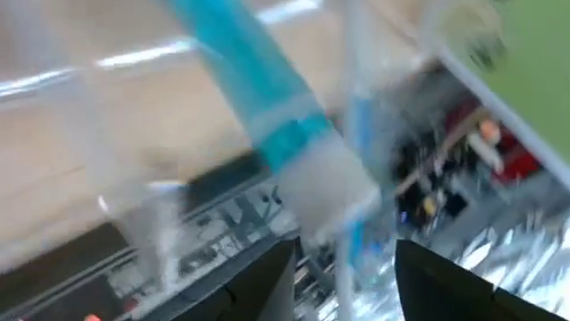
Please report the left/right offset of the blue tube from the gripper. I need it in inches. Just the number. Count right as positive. -0.9
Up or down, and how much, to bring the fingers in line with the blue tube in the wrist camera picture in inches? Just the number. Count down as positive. -1.8
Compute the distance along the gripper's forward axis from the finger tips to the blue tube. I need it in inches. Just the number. 0.4
